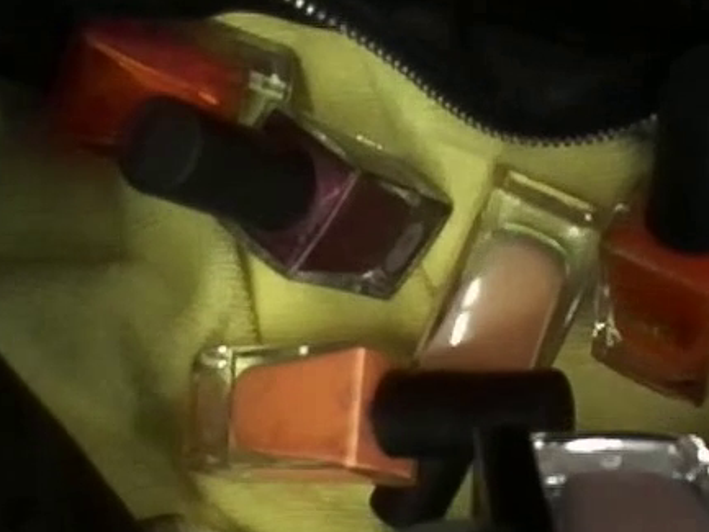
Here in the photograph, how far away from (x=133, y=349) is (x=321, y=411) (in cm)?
4.6

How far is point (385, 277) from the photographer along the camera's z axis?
0.824ft

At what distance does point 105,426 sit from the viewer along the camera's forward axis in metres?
0.255

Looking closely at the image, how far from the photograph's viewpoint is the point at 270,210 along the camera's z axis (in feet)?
0.713

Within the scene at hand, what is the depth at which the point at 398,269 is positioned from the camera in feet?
0.833

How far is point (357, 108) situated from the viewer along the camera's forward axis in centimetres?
25.9

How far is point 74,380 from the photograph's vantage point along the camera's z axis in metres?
0.252

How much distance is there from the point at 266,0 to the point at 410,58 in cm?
3.4

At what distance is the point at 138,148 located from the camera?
0.652 feet

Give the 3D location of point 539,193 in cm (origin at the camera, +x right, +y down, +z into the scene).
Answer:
(3.8, -1.5, 24.5)

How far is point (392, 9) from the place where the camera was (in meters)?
0.215

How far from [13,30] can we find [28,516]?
0.305 feet

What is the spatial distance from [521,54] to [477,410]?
6.9cm

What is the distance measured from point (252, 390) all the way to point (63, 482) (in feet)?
0.166

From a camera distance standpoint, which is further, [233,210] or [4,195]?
[4,195]

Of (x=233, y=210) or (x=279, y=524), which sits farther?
(x=279, y=524)

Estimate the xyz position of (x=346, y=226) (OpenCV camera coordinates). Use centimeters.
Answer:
(-0.1, -0.7, 23.2)

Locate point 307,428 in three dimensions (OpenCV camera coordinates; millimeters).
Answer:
(-9, 32, 238)

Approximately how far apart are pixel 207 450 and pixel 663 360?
9.7 cm

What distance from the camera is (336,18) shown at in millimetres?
205
